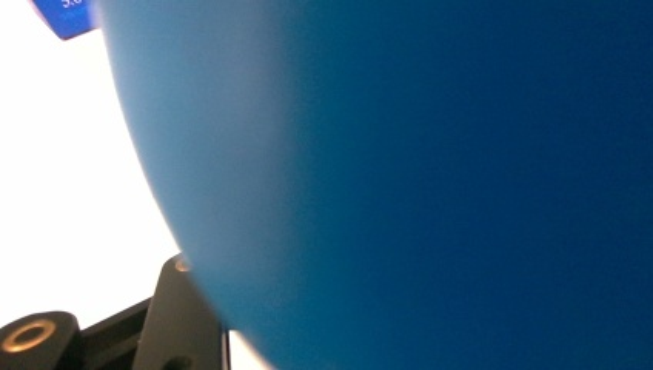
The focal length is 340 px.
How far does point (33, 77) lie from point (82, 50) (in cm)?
4.9

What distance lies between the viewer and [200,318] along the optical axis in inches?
2.68

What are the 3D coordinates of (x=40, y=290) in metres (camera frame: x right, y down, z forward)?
(-0.147, 0.055, 0.172)

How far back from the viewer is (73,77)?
0.943 ft

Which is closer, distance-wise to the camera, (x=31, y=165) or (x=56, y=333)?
(x=56, y=333)

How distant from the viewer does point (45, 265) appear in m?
0.180

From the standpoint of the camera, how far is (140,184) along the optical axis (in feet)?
0.698

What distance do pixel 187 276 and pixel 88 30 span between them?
1.218 feet

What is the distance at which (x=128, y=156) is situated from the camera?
228 mm

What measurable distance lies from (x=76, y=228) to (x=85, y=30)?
9.66 inches

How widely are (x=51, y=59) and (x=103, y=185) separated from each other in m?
0.186

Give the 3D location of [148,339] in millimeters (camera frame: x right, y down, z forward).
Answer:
(-33, 29, 62)

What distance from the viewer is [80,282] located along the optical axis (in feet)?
0.569

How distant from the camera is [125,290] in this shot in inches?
6.68

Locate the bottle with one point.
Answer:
(422,185)

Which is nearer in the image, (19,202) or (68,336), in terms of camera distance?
(68,336)

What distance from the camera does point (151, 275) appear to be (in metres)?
0.175

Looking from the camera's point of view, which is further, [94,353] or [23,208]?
[23,208]
